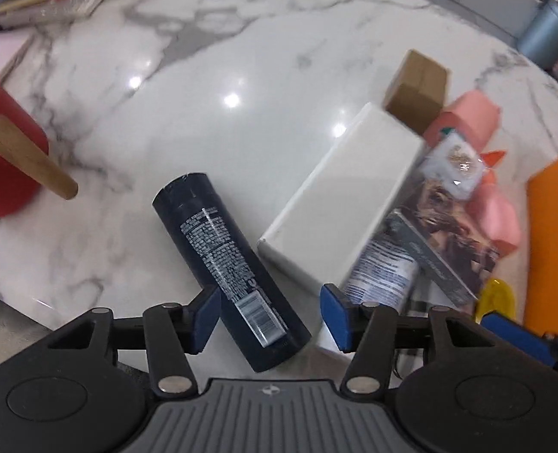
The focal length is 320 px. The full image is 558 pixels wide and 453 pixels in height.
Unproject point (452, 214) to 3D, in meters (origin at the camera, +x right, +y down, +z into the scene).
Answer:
(0.132, -0.008, 0.219)

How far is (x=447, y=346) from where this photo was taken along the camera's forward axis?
2.80 inches

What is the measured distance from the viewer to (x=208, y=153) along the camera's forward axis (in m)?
0.250

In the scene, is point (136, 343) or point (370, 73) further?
point (370, 73)

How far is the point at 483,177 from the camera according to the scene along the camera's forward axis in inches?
9.97

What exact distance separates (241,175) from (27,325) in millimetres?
216

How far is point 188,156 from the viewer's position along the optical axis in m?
0.246

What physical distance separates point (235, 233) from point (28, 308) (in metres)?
0.180

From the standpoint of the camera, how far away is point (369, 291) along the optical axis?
0.206m

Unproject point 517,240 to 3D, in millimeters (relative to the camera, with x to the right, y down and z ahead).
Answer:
(202, 14, 216)

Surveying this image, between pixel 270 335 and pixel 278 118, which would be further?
pixel 278 118

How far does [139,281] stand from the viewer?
0.693 ft

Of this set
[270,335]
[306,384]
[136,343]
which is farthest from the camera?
[270,335]

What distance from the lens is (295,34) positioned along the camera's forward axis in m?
0.311

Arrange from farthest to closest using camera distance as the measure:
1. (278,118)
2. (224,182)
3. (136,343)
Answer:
(278,118) → (224,182) → (136,343)

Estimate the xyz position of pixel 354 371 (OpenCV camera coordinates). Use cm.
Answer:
(1.7, 3.4, 6.7)

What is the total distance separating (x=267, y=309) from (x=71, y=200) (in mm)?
179

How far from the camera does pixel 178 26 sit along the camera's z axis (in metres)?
0.294

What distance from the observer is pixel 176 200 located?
0.201 meters

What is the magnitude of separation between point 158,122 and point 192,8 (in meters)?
0.179

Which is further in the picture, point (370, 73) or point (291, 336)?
point (370, 73)

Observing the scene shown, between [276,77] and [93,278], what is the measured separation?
24.0 cm

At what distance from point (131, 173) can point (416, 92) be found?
24.5 cm
